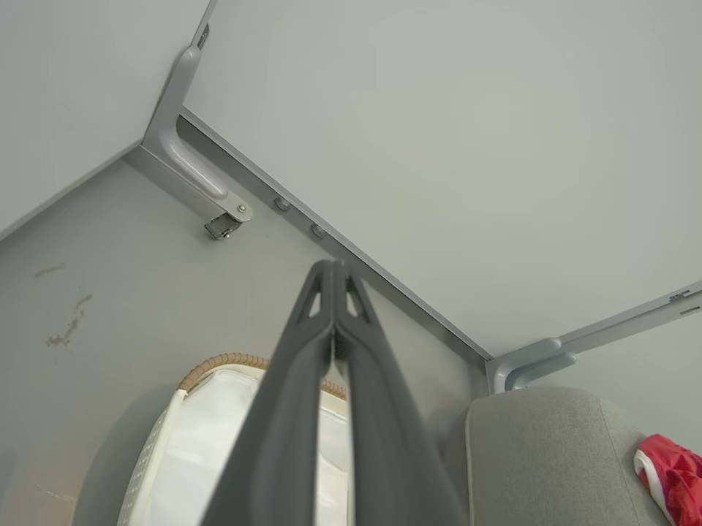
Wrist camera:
how far away is point (66, 427) from point (204, 379)
Measure in centimeters.

17 centimeters.

Is it point (651, 330) or point (66, 427) that's farther from the camera?

Point (651, 330).

Point (179, 268) or point (120, 20): which one is nearer the camera?

Point (120, 20).

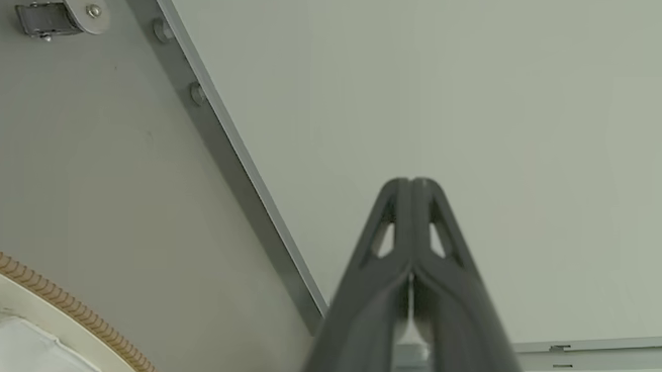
how far away is point (298, 96) from point (333, 91)
Measure in centimeters.

5 centimeters.

Is it point (256, 328) or point (333, 91) that's farther from the camera?

Point (256, 328).

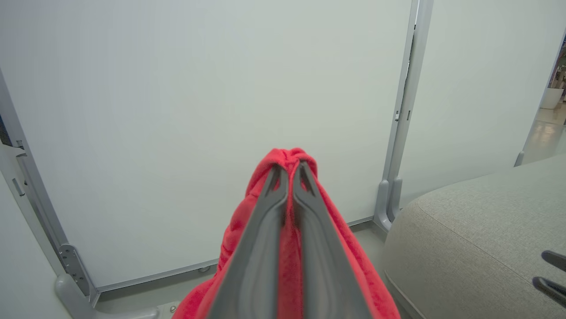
how far away is point (259, 116) from point (164, 273)
Measure in centimeters.

53 centimeters.

Is it point (371, 130) or point (259, 116) that's farther from the camera?

Point (371, 130).

